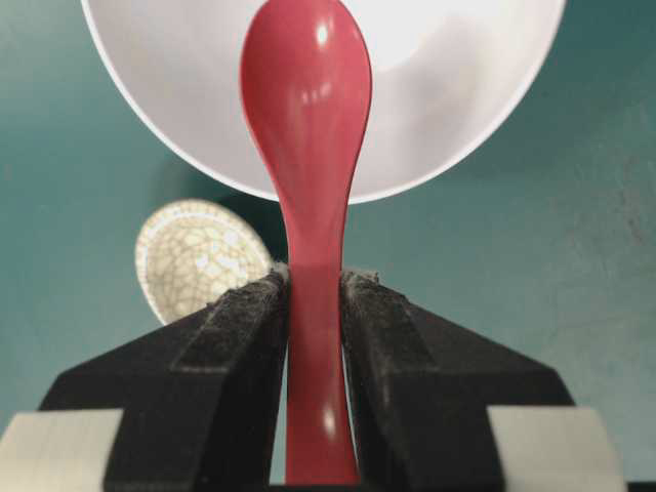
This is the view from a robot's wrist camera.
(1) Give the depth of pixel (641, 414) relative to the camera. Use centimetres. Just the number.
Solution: 30.8
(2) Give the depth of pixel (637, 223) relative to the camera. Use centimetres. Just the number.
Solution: 27.3
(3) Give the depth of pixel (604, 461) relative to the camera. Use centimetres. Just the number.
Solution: 7.2
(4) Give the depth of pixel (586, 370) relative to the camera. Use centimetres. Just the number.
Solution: 30.4
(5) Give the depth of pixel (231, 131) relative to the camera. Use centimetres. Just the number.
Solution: 23.9
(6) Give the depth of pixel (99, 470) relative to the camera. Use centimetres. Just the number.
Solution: 7.1
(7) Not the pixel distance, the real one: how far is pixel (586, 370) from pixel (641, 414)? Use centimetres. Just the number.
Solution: 3.4
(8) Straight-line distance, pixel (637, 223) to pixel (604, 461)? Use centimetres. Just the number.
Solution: 22.6
